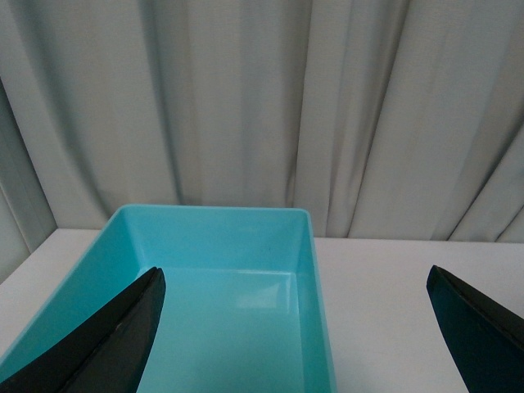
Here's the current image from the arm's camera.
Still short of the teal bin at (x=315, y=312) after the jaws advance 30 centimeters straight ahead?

no

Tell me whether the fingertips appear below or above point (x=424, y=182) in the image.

The fingertips appear below point (x=424, y=182) in the image.

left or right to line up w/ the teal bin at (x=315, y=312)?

I'd say right.

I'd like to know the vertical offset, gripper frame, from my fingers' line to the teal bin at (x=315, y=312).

Target offset 15.9 centimeters down.

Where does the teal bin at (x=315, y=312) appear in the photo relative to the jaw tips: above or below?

In the photo, the teal bin at (x=315, y=312) is below the jaw tips.

